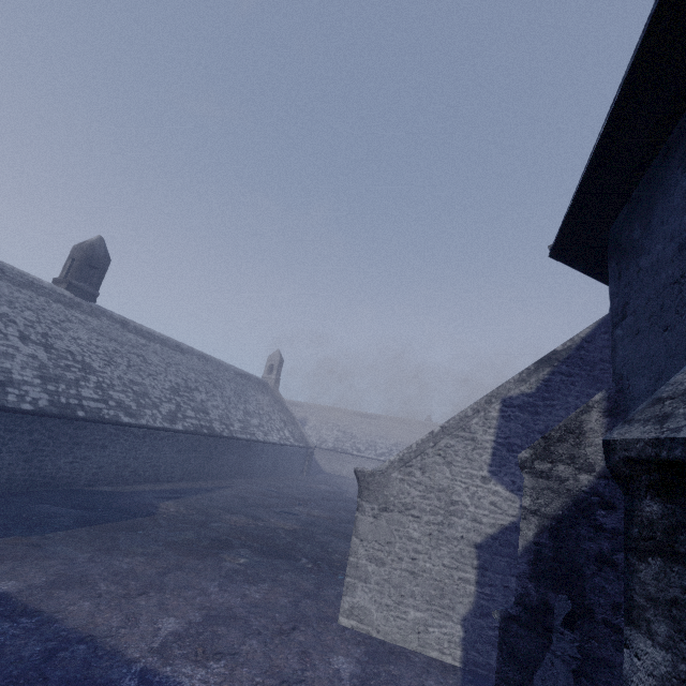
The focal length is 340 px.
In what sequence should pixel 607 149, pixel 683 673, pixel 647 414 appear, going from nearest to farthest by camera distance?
pixel 683 673, pixel 647 414, pixel 607 149

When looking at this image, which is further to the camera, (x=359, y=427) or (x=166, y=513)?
(x=359, y=427)

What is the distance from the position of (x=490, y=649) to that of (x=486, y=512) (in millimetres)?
2490

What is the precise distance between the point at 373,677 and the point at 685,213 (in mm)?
8119

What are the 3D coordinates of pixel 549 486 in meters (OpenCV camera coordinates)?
(2.52, 1.75, 4.18)

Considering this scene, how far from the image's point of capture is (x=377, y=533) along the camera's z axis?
26.3 ft

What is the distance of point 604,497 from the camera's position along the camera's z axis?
12.6 ft

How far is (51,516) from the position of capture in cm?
1079

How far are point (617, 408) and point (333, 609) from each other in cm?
790

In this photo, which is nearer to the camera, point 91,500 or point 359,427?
point 91,500

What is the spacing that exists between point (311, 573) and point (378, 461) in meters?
34.5

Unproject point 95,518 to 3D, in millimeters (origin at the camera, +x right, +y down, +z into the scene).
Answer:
(-8182, 5804, 11359)

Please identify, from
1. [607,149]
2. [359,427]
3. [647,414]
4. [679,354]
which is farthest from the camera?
[359,427]

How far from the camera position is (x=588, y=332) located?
835 centimetres

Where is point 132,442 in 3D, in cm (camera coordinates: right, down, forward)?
(-1029, 484, 1675)

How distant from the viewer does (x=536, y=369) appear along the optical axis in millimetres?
8359

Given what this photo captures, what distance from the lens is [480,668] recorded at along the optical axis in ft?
22.4

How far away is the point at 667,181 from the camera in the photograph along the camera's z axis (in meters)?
3.47

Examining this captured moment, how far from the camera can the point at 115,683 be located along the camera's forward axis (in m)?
4.88

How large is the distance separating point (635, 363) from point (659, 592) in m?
3.15

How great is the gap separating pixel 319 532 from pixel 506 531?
32.1 feet

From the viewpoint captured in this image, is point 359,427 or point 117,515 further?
point 359,427

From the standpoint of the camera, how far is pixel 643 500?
1608 mm
